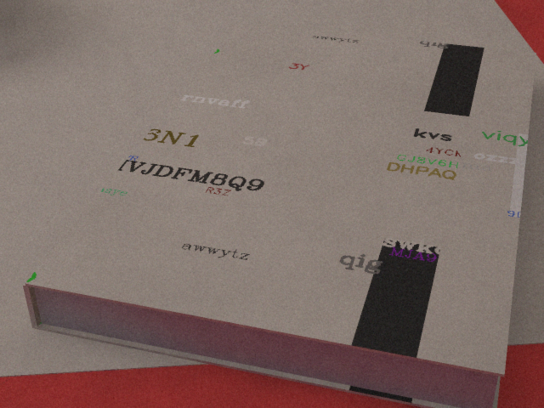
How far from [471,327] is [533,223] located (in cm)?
9.2

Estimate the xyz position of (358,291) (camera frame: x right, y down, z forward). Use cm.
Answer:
(2.7, 2.7, 27.4)

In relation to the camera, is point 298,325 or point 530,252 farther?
point 530,252

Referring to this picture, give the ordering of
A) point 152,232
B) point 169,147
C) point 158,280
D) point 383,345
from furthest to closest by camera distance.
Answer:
point 169,147, point 152,232, point 158,280, point 383,345

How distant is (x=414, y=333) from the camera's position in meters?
0.257

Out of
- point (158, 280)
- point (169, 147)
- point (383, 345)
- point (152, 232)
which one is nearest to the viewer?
point (383, 345)

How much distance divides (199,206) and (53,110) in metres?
0.138

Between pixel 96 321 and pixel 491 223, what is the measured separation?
0.139 m

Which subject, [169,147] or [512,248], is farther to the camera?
[169,147]

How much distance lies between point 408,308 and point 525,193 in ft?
0.368

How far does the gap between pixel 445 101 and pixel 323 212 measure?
10.1 centimetres

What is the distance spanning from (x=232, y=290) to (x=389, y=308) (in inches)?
1.95

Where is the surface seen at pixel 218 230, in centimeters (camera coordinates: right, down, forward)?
(-1.8, 0.9, 30.1)

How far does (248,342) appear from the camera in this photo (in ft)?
0.878

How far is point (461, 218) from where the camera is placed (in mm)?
305

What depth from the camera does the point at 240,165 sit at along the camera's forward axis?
0.337 m

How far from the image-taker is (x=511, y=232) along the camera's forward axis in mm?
298

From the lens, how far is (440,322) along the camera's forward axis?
26.1 cm

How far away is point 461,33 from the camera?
48.7 centimetres

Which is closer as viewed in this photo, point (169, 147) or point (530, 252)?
point (530, 252)

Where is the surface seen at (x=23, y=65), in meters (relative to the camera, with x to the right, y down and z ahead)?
(-0.132, -0.073, 0.460)

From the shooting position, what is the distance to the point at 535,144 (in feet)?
1.265

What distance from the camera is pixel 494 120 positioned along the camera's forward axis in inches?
14.32
